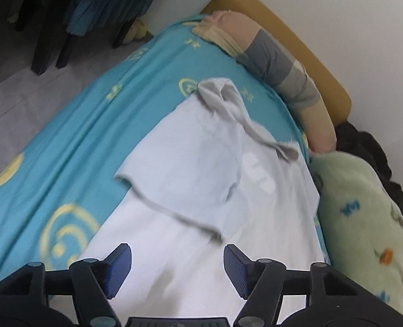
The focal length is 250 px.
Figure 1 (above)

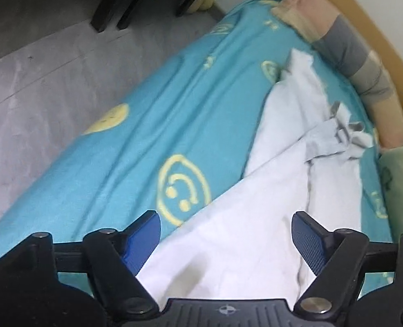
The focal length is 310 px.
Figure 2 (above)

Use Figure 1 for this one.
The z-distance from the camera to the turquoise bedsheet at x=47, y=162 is 26 cm.
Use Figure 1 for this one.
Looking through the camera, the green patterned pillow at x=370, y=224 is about 53 cm away.
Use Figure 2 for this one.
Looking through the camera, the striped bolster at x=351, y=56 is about 84 cm away.
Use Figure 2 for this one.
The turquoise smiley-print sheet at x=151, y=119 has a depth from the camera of 36 cm.
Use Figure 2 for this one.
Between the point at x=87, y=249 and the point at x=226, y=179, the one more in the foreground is the point at x=87, y=249.
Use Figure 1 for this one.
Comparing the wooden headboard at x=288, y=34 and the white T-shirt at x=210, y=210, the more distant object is the wooden headboard.
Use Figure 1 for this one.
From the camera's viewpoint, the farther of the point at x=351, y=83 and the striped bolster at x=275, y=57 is the point at x=351, y=83.
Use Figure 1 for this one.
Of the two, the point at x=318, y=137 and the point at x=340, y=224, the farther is the point at x=318, y=137.
